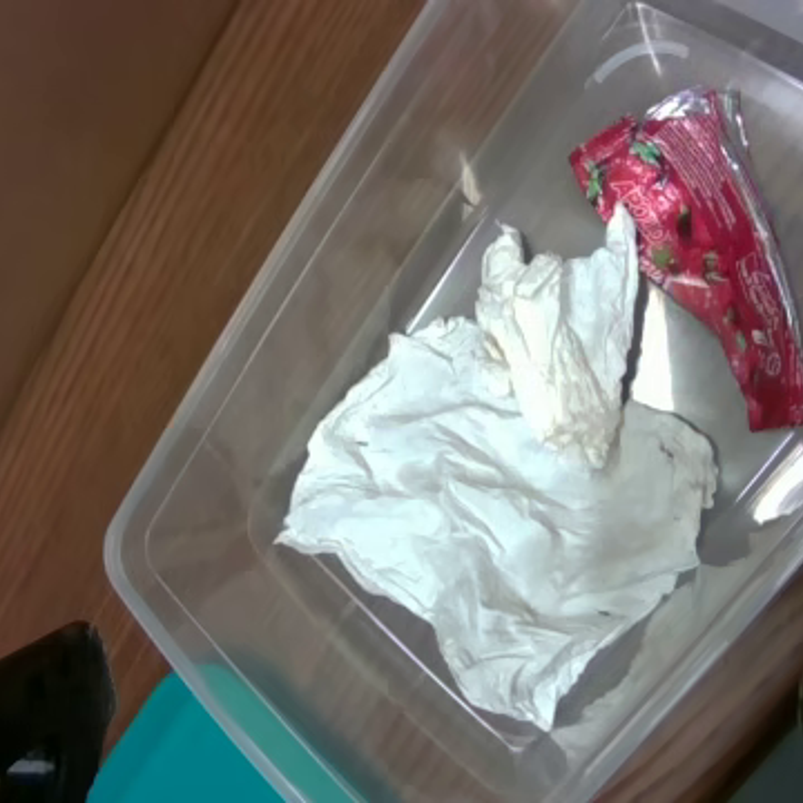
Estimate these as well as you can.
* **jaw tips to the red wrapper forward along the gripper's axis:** 23 centimeters
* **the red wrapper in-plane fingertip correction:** 8 centimeters to the right / 4 centimeters up
